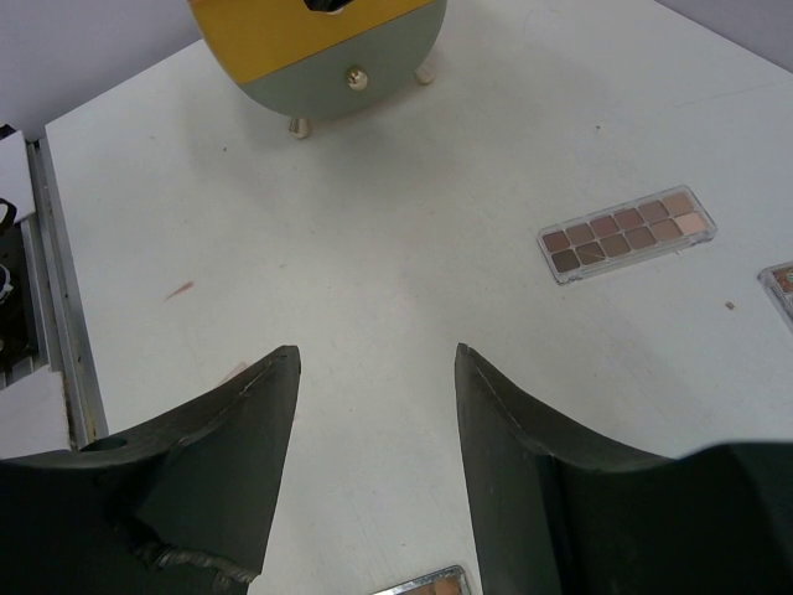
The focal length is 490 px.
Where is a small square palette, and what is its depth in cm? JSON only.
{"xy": [667, 222], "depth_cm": 39.6}
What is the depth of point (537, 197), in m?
0.440
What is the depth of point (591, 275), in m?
0.391
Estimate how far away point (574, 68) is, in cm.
50.7
